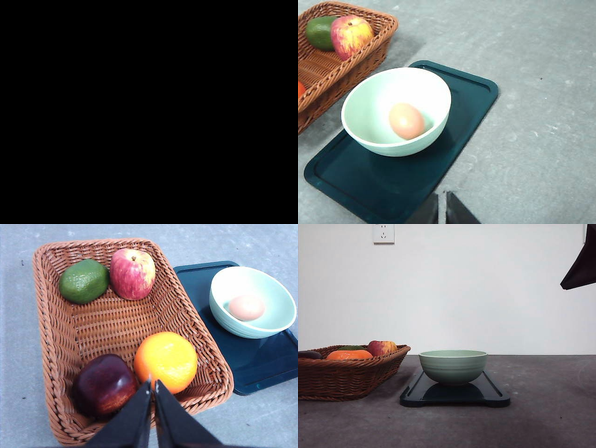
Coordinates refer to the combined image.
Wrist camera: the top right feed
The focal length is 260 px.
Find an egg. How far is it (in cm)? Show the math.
Position in the image: (406, 120)
Opposite edges: (394, 132), (418, 109)
Apparent size = sqrt((418 - 394)^2 + (132 - 109)^2) = 33 px
Physical size ≈ 4.3 cm
Distance from the camera = focal length * physical size / apparent size = 260 * 4.3 / 33 = 33.9 cm
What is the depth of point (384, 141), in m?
0.35
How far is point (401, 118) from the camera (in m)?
0.33
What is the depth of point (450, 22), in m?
0.53
